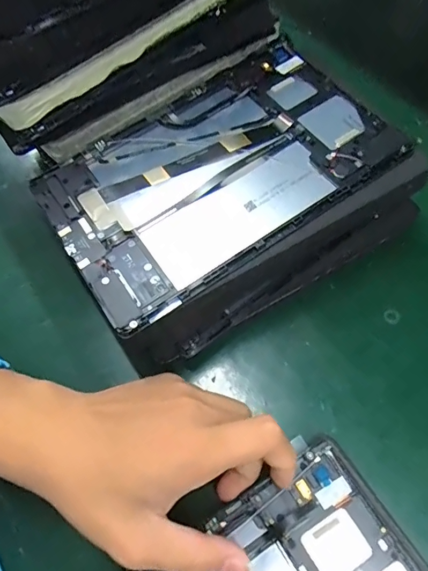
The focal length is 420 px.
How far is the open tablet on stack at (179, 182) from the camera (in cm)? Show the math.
Edges: (104, 315), (409, 138)
Physical span ≈ 25.4 cm
Span in the image = sqrt((409 - 104)^2 + (315 - 138)^2) = 353 px
Depth = focal length * physical span / span in the image = 420 * 25.4 / 353 = 30.2 cm
